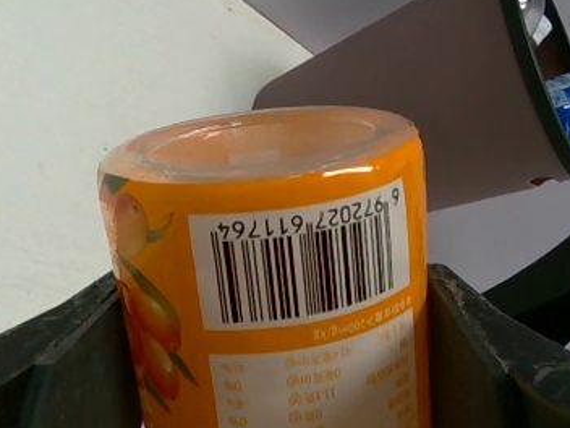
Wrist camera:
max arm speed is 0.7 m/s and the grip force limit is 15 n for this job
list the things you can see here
orange bottle, brown container, black gripper fingers, white surface
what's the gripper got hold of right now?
an upside-down orange bottle
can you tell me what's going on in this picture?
a black gripper is holding an upside-down orange bottle with a barcode and fruit pictures on its label, with a brown container lying behind it.
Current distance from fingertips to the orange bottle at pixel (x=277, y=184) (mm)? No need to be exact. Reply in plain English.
Right now, the orange bottle at pixel (x=277, y=184) is 57 mm from the gripper tips.
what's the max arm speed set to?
the max arm speed is 0.7 m/s.
